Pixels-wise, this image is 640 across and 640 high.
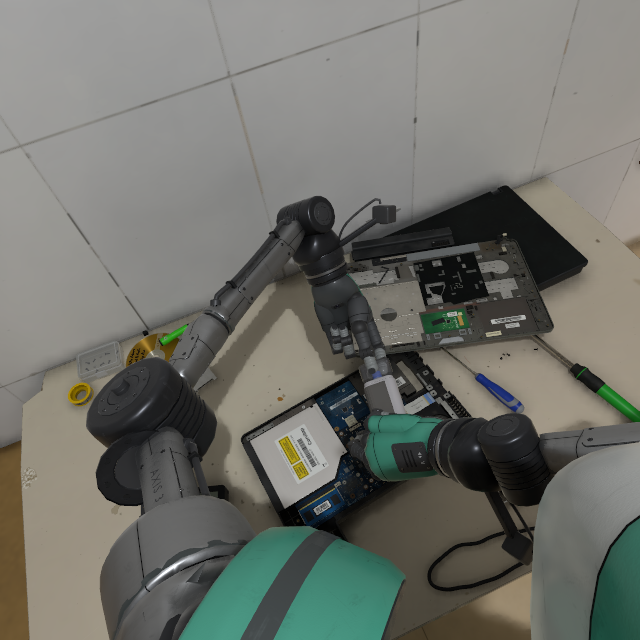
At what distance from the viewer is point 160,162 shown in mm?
805

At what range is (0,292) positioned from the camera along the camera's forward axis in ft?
2.855

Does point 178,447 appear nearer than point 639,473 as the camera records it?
No

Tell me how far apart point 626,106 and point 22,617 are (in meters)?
1.589

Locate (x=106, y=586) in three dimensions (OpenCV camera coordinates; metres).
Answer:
(-0.131, 0.163, 0.319)

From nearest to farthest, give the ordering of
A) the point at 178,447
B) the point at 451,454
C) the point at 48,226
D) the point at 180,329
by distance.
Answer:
the point at 178,447, the point at 451,454, the point at 48,226, the point at 180,329

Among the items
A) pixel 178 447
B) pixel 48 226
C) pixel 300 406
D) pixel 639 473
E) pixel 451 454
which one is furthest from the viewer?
pixel 300 406

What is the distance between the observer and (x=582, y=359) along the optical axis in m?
0.920

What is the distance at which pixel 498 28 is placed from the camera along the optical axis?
33.72 inches

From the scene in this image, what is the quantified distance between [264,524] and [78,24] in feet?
2.419

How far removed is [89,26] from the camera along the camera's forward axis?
2.083 ft

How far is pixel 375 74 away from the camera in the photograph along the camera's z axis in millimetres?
833

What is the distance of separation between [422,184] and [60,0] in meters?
0.692

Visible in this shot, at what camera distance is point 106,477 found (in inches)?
17.79

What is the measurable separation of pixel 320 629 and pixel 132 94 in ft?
2.337

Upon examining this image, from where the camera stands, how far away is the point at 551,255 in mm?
1013

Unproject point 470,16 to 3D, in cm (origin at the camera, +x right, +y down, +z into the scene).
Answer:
(23.8, -47.9, 82.1)

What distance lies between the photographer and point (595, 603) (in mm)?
113

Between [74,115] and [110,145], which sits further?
[110,145]

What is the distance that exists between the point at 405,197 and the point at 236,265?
37.3 cm

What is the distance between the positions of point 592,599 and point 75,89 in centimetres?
77.4

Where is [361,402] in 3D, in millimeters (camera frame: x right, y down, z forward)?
(72, 144, 908)
